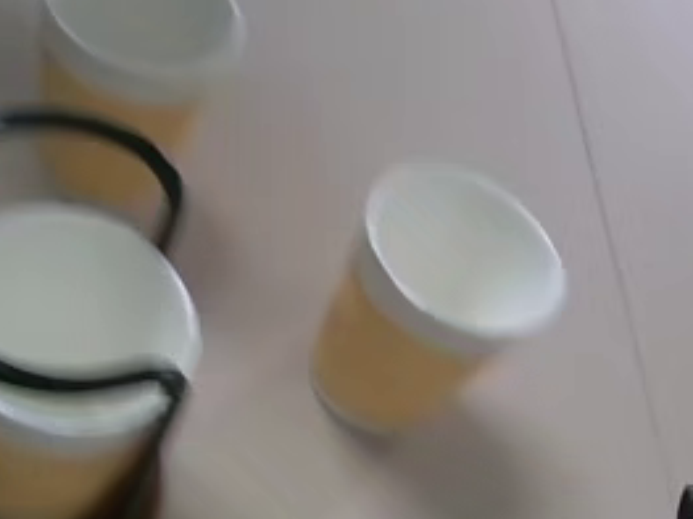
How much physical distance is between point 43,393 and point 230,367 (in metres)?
0.17

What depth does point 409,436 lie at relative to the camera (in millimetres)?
415

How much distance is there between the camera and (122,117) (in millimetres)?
370

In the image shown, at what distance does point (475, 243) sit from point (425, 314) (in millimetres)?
59

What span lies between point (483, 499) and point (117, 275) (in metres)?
0.20

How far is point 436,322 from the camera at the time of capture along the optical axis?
0.34 m

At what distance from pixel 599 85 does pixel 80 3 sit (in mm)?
317

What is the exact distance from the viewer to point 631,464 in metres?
0.45

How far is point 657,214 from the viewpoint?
1.837 feet

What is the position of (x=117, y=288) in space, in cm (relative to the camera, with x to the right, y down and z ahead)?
(-6.1, 0.8, 27.2)

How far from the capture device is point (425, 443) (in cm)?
41.5

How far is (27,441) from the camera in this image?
0.26 meters

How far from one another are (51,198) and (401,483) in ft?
0.58

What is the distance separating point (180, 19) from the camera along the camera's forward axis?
41.0cm

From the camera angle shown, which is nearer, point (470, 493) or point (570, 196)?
point (470, 493)

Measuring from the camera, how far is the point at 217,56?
14.68 inches

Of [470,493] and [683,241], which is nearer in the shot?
[470,493]

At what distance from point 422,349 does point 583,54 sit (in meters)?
0.32

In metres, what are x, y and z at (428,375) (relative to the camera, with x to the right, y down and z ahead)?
(0.028, 0.041, 0.368)

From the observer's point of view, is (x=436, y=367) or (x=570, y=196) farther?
(x=570, y=196)

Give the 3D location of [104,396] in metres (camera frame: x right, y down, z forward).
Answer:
(-0.056, 0.031, 0.235)
